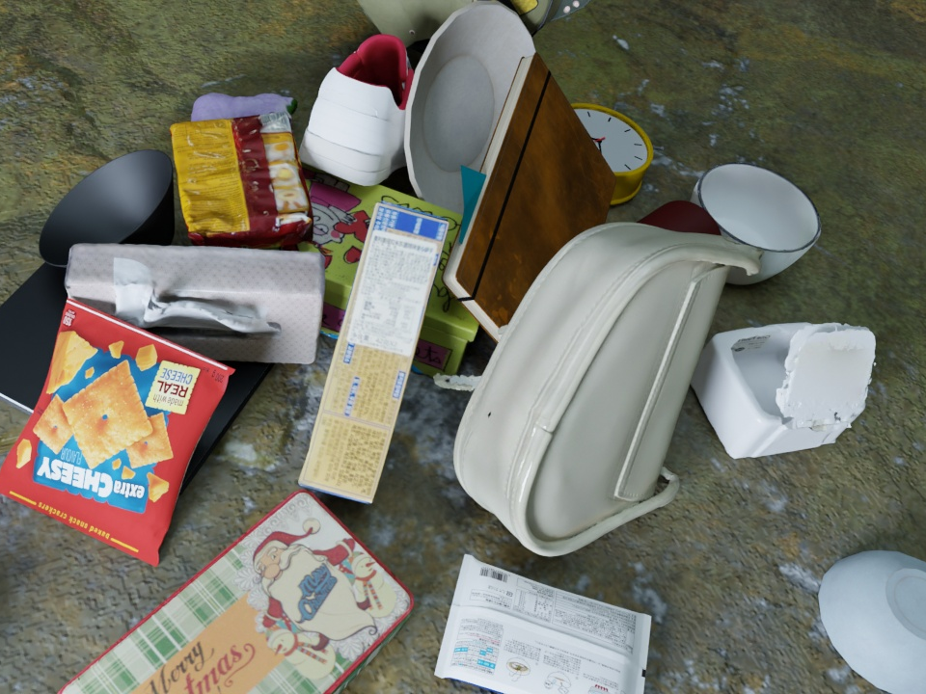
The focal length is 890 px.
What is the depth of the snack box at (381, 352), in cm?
63.2
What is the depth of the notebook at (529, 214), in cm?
71.3
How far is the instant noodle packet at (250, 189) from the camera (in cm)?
68.8
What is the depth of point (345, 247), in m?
0.69
